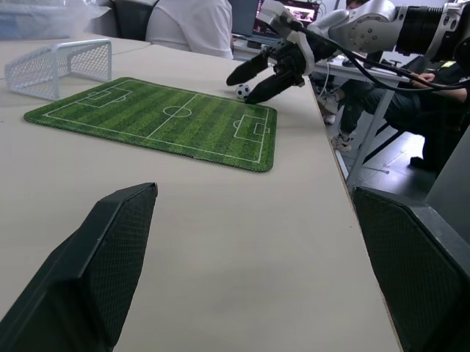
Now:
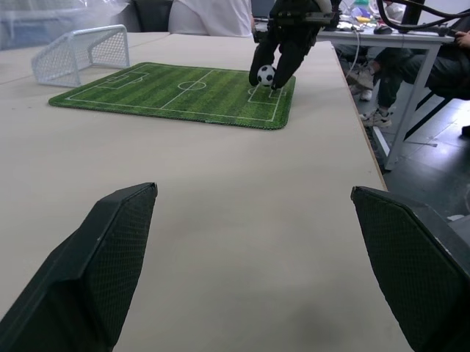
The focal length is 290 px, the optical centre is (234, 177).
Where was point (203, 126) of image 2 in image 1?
[191, 162]
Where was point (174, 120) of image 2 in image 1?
[162, 152]
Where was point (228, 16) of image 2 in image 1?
[208, 31]
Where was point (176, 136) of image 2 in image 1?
[165, 172]
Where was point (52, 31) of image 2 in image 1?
[24, 27]
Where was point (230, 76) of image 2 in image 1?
[215, 104]
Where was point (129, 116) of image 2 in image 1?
[114, 143]
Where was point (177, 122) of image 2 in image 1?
[165, 154]
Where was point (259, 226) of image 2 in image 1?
[254, 285]
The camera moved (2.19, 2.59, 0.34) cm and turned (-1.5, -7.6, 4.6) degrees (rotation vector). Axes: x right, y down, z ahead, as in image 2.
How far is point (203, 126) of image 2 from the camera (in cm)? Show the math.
Match in image 1: (191, 162)
Lens distortion: small
Without the rotation = (191, 162) rotated by (1.5, 7.6, -4.6) degrees = (228, 157)
Shift in y = 157 - 126 = 31 px
Pixels from centre = 157 - 177 = -20 px
Depth = (focal length * move down - pixels from centre * move ahead) / shift = (290 * 2.59 - (-20) * 0.34) / 31 = (751.1 - (-6.8)) / 31 = 757.9 / 31 = 24.4 cm
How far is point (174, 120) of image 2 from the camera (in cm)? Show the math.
Match in image 1: (162, 152)
Lens distortion: small
Without the rotation = (162, 152) rotated by (1.5, 7.6, -4.6) degrees = (200, 149)
Shift in y = 149 - 120 = 29 px
Pixels from centre = 149 - 177 = -28 px
Depth = (focal length * move down - pixels from centre * move ahead) / shift = (290 * 2.59 - (-28) * 0.34) / 29 = (751.1 - (-9.52)) / 29 = 760.62 / 29 = 26.2 cm
